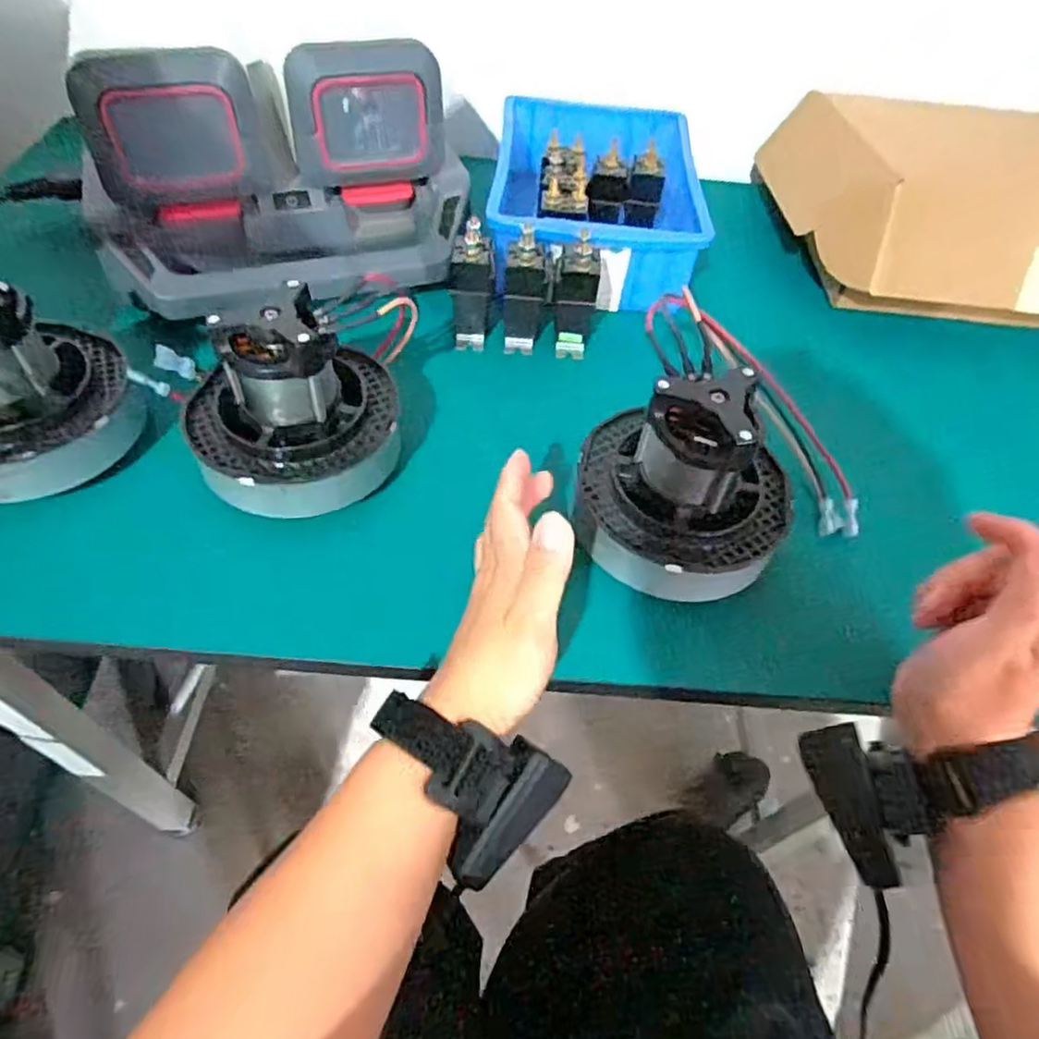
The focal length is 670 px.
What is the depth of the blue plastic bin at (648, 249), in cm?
60.0
